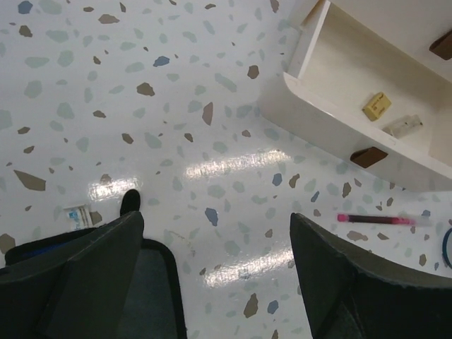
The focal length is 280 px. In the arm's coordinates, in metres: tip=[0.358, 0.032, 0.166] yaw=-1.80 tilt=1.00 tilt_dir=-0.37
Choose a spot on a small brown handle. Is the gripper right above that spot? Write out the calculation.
Small brown handle: pixel (364, 158)
Where the gripper would land: (190, 213)
Error right in the image ≈ 0.191 m
Error up in the image ≈ 0.063 m
Image right, in the arm's axes = (cos(yaw), sin(yaw)) = (cos(-1.80), sin(-1.80)) = (-0.227, -0.974)
Image up, in the arm's axes = (-sin(yaw), cos(yaw)) = (0.974, -0.227)
Move = error right × image right + error up × image up = 0.191 × (-0.227, -0.974) + 0.063 × (0.974, -0.227) = (0.018, -0.200) m
Target = tip + move = (0.358, 0.032) + (0.018, -0.200) = (0.376, -0.168) m
Distance to move = √(0.018² + (-0.200)²) = 0.201 m
Lined up (within 0.02 m)? 0.201 ≥ 0.02, so no
